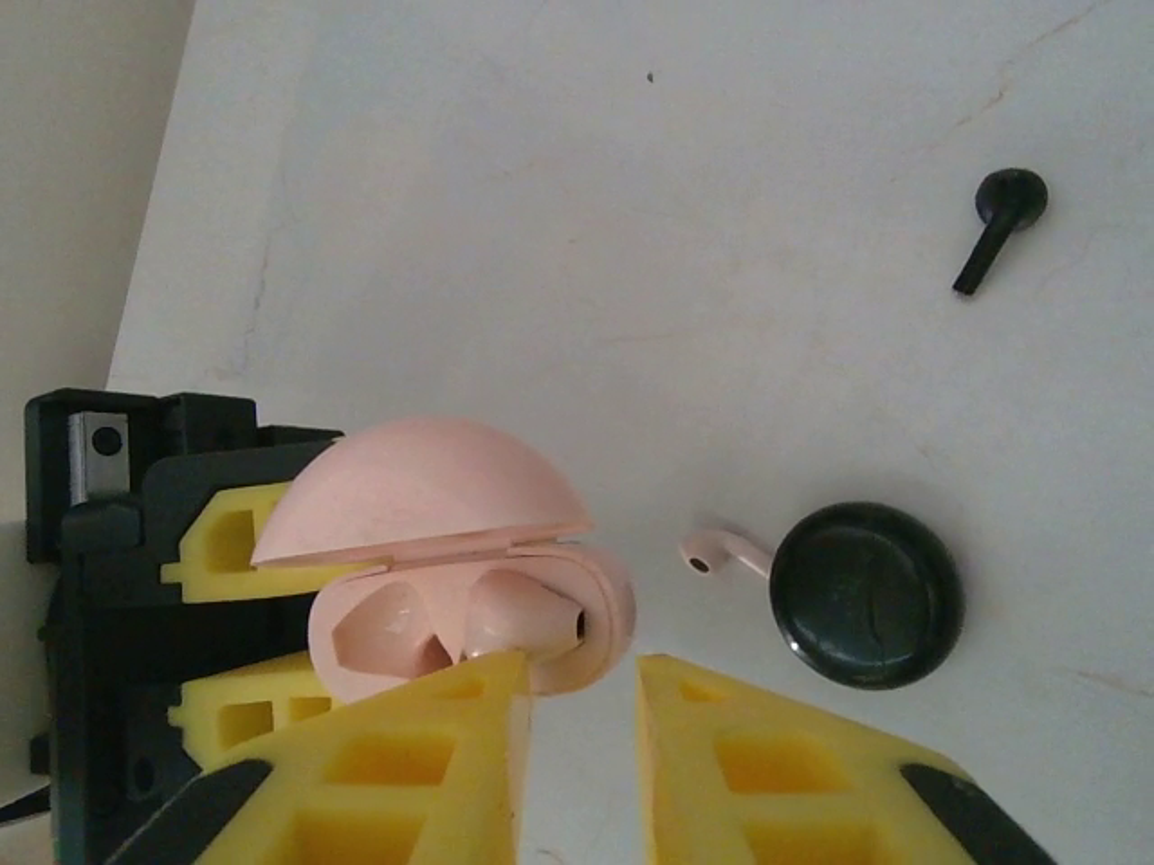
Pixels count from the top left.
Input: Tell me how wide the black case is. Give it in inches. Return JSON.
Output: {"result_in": 1.9}
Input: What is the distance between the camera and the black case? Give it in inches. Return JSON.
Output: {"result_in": 7.1}
